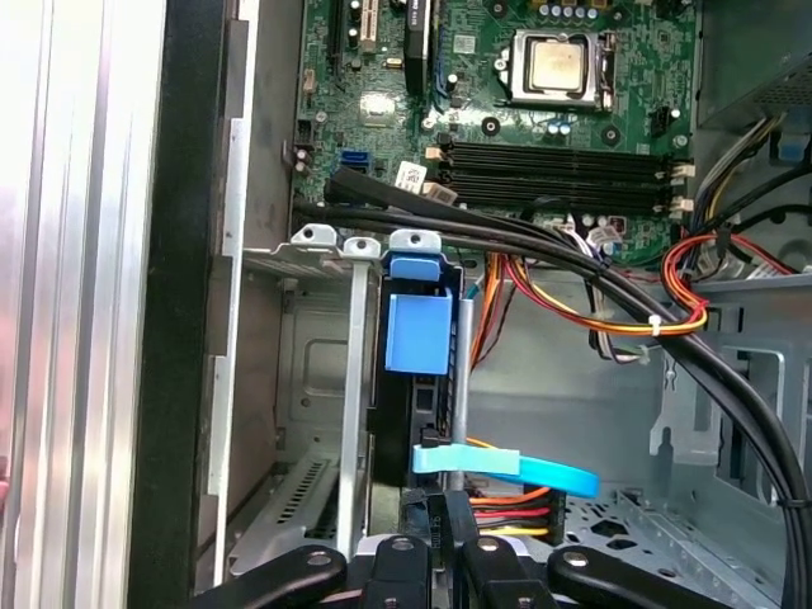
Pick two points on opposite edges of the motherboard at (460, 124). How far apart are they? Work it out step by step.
True size ~ 24.5 cm
Opposite edges: (298, 117), (691, 134)
Size in the image = sqrt((691 - 298)**2 + (134 - 117)**2) = 393 px
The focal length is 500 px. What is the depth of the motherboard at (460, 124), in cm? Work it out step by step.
Distance from the camera = focal length * true size / size in the image = 500 * 24.5 / 393 = 31.2 cm
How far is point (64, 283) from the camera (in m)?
0.328
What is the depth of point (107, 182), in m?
0.328
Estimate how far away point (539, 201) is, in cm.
28.4
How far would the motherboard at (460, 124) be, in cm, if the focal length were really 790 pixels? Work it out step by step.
Distance from the camera = focal length * true size / size in the image = 790 * 24.5 / 393 = 49.2 cm
